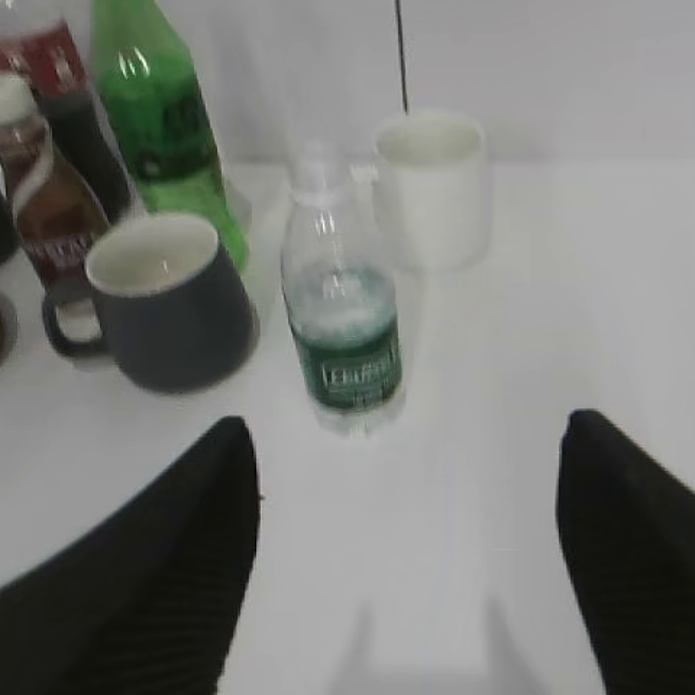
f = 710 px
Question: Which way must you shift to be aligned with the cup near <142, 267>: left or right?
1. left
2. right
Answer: 1

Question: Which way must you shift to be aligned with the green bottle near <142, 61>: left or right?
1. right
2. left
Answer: 2

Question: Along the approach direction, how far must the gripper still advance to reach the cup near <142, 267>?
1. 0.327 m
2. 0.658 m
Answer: 1

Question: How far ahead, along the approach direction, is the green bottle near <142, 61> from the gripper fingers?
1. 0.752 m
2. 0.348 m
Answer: 2

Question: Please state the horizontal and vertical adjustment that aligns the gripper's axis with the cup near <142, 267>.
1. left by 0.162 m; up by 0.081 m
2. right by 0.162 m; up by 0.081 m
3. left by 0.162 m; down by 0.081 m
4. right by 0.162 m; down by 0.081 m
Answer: 3

